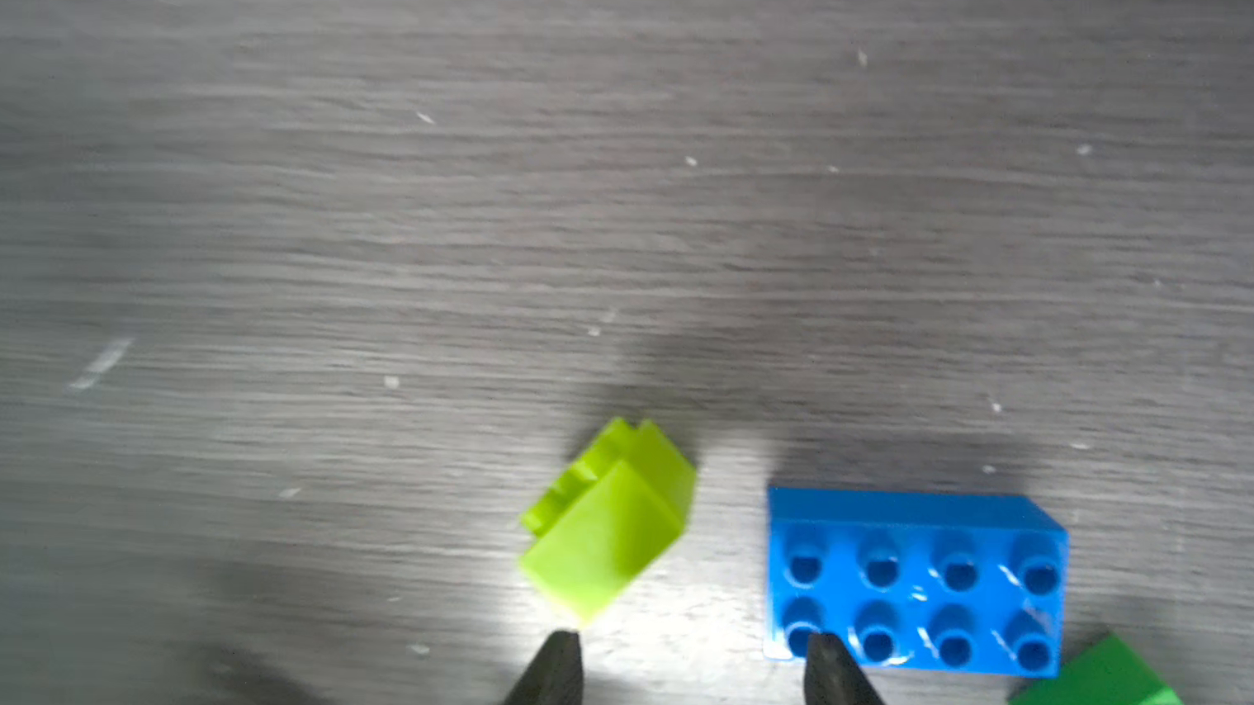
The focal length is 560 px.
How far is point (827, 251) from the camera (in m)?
0.13
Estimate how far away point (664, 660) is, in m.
0.15
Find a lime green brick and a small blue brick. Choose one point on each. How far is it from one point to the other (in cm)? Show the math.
Lime green brick: pixel (612, 511), depth ≈ 11.7 cm
Small blue brick: pixel (925, 576), depth ≈ 11.9 cm
Offset across the image ≈ 6.8 cm
Depth offset = 11.9 - 11.7 = 0.2 cm
Distance = sqrt(offset across the image^2 + depth offset^2) = sqrt(6.8^2 + 0.2^2) = 6.8 cm
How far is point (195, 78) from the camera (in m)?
0.14
